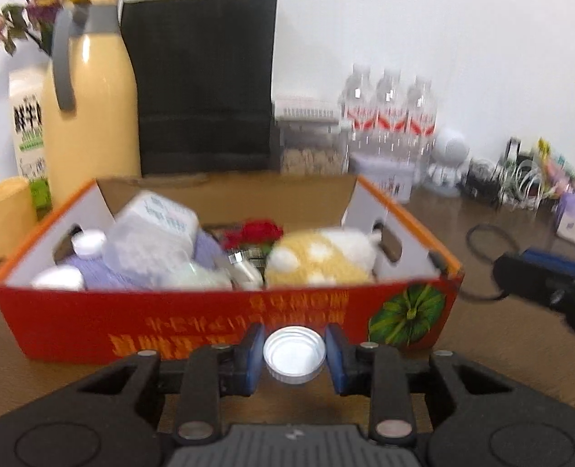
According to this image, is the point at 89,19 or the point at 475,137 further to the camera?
the point at 475,137

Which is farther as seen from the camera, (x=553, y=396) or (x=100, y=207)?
(x=100, y=207)

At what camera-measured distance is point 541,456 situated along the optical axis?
39mm

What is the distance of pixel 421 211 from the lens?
526mm

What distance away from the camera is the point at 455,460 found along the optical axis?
4.5 cm

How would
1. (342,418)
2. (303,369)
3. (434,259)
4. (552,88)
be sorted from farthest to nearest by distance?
(552,88), (434,259), (342,418), (303,369)

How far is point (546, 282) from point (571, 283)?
0.015 meters

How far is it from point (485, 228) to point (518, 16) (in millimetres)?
552

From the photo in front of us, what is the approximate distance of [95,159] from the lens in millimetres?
363

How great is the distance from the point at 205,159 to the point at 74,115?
0.226 meters

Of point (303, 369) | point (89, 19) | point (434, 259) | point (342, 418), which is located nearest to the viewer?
point (303, 369)

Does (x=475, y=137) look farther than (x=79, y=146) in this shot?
Yes

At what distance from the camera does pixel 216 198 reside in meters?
0.395

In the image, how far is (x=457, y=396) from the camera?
66 mm

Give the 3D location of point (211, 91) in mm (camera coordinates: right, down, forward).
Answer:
(-116, -216, 476)

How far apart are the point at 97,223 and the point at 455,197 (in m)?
0.625

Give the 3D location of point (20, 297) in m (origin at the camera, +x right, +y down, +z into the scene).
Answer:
(-0.171, 0.038, 0.164)

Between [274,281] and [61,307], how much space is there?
0.157m

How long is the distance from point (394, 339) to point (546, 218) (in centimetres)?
59.6

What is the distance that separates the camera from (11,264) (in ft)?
0.604

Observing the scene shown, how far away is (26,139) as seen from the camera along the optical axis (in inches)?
15.76

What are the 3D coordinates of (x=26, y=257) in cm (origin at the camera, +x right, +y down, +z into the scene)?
(-20.2, 1.6, 20.5)

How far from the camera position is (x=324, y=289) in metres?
0.193
